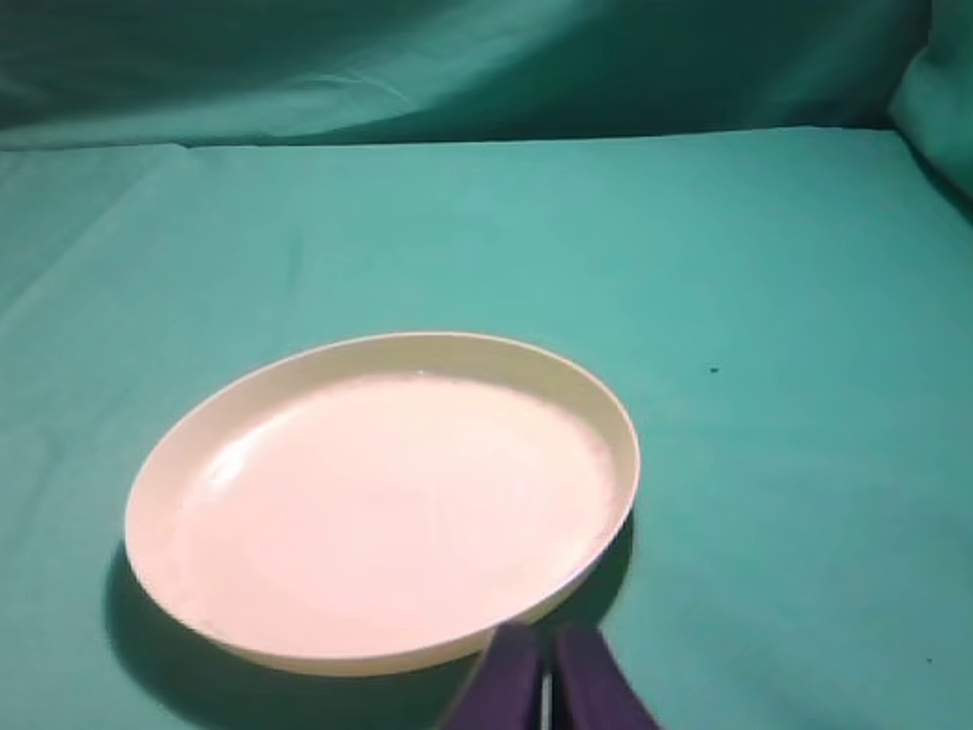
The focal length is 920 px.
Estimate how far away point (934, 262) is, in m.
0.49
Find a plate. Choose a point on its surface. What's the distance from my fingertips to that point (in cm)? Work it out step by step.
Where the fingertips would meet: at (538, 608), depth: about 12.1 cm
Plate: at (384, 495), depth: about 35.3 cm
Ahead = object depth - fingertip depth = 35.3 - 12.1 = 23.2 cm
Right of the fingertips: about -6.1 cm
Down from the fingertips: about 0.5 cm
Distance = sqrt(ahead^2 + right^2 + down^2) = sqrt(23.2^2 + (-6.1)^2 + 0.5^2) = 24.0 cm
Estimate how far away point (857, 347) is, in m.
0.43
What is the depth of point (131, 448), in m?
0.39
